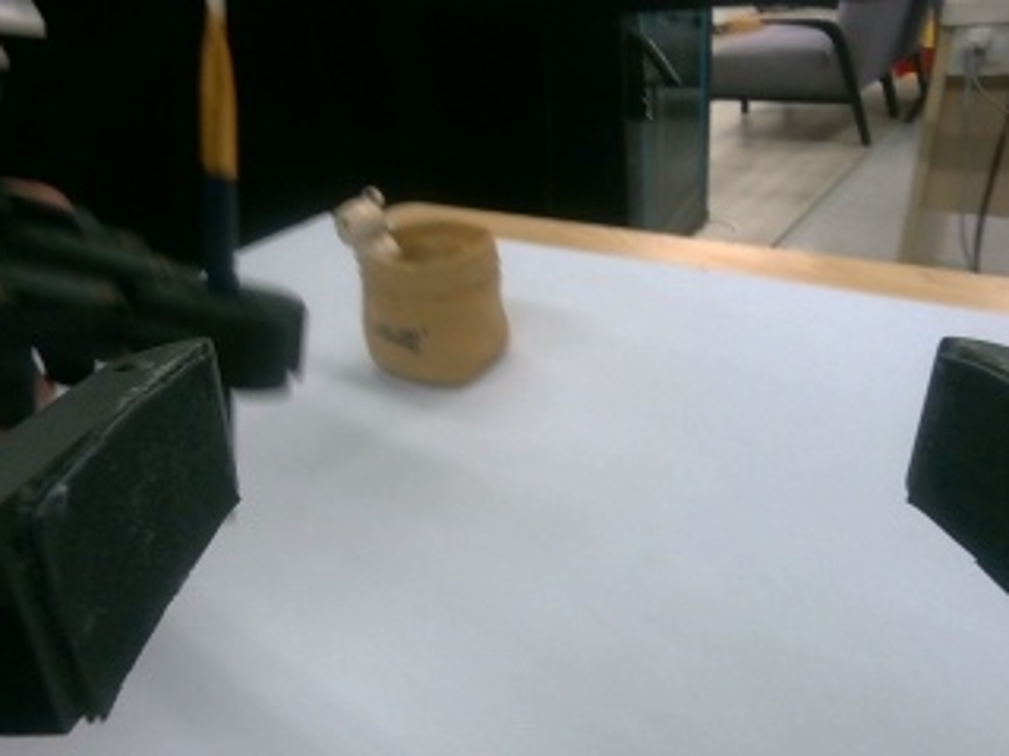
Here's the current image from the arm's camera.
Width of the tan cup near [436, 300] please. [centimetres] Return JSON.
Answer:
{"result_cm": 7.7}
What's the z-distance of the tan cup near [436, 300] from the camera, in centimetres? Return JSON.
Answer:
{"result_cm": 36.2}
